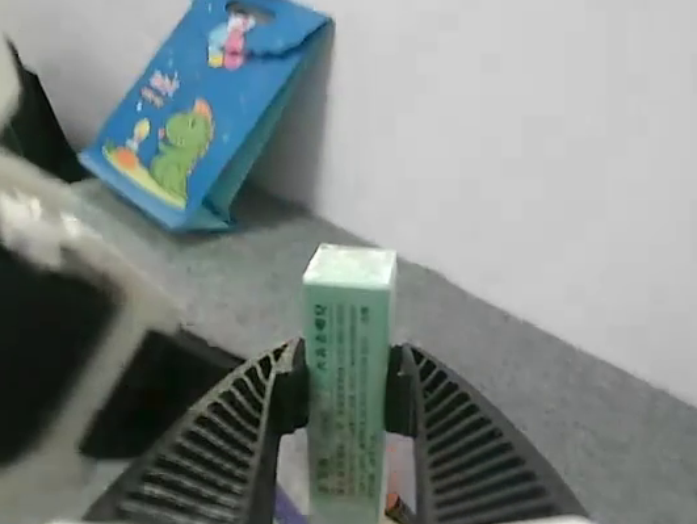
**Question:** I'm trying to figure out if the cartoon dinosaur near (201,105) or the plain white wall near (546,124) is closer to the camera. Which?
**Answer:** the plain white wall

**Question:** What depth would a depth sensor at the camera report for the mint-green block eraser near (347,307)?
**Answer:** ~11.4cm

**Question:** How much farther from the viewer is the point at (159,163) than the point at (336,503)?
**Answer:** ~50.7cm

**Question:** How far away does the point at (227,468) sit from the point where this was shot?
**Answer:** ~8.8cm

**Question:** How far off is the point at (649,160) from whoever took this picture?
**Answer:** ~43.6cm

